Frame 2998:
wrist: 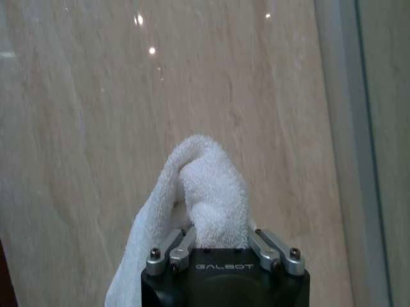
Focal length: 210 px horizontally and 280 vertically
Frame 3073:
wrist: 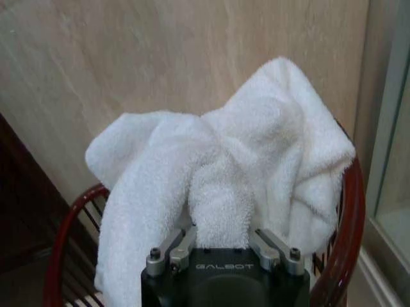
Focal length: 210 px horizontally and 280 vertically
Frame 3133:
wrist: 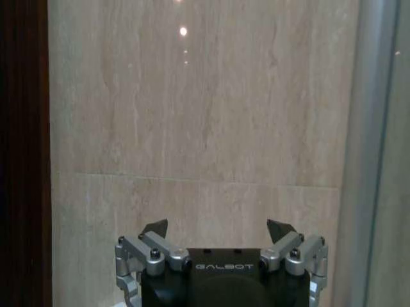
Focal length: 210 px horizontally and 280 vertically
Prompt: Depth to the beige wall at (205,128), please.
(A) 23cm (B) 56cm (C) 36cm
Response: (C) 36cm

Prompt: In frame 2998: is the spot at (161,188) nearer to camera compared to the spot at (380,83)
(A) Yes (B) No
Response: (A) Yes

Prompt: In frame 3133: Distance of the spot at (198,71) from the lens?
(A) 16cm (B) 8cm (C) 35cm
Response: (C) 35cm

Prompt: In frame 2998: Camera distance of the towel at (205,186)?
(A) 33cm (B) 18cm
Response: (B) 18cm

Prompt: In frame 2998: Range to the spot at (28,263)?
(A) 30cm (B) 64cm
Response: (A) 30cm

